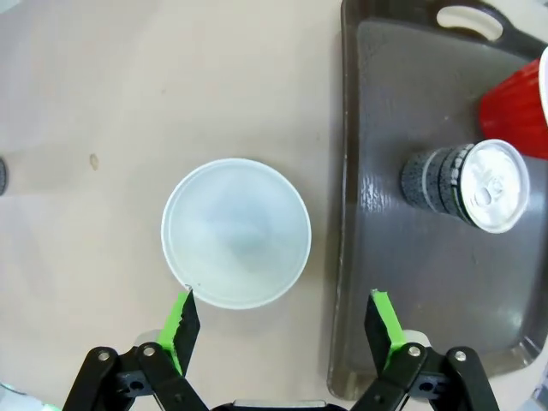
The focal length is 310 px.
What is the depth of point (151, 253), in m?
0.28
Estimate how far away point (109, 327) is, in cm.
29.0
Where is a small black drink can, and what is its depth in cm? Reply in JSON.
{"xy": [462, 183], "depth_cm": 14.7}
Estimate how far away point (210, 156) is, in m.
0.26
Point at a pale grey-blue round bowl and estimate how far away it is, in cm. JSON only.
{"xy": [235, 234], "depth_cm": 27.0}
